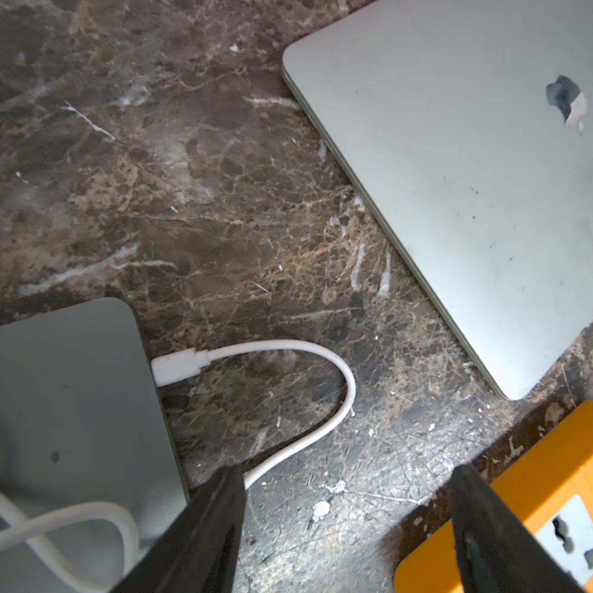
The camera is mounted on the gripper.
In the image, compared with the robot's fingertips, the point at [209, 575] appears lower.
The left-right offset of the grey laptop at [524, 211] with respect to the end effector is 0.11 m to the right.
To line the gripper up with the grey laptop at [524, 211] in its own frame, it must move 0.04 m up.
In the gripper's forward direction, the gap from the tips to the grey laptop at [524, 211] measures 0.13 m.
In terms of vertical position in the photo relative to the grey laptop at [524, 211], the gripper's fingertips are further down.
